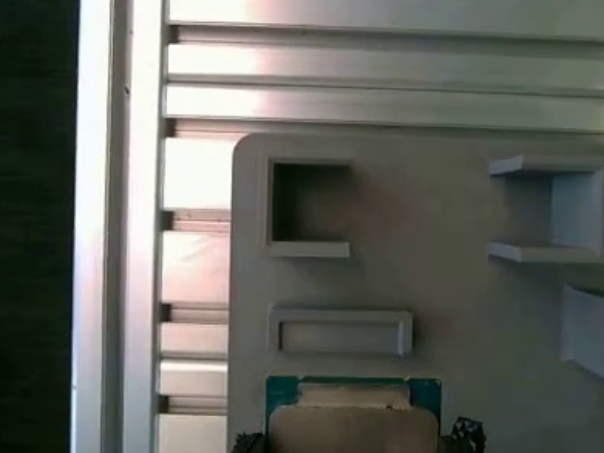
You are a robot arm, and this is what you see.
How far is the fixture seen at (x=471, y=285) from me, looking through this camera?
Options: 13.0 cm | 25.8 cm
25.8 cm
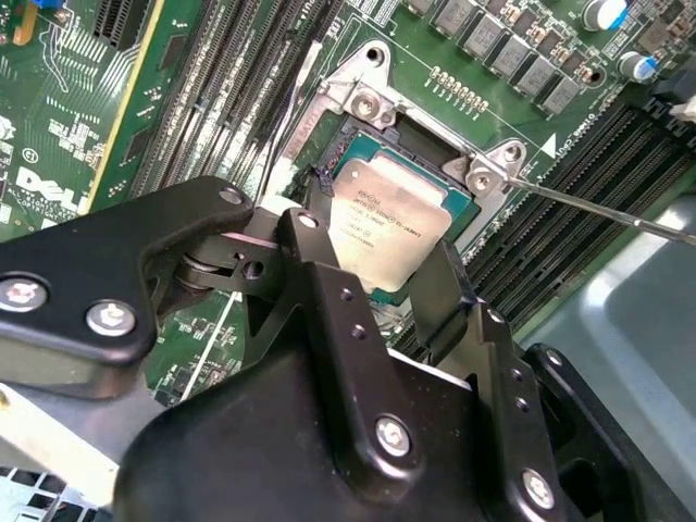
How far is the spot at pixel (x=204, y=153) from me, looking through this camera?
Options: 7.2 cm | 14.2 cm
14.2 cm
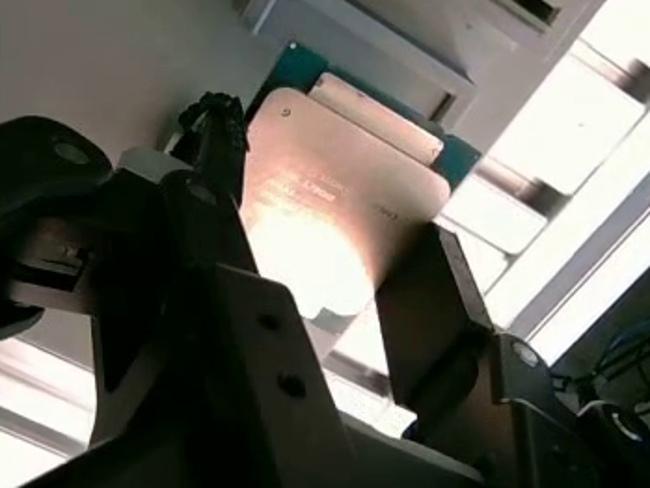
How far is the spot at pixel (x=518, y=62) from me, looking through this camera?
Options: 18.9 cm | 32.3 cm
18.9 cm
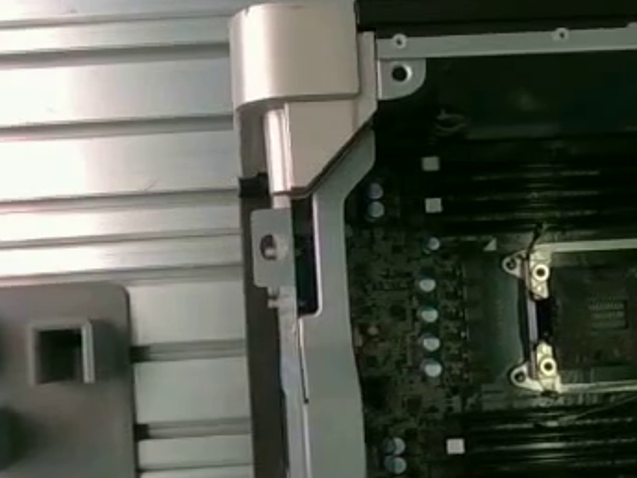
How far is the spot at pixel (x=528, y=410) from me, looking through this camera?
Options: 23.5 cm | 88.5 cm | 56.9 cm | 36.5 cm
36.5 cm
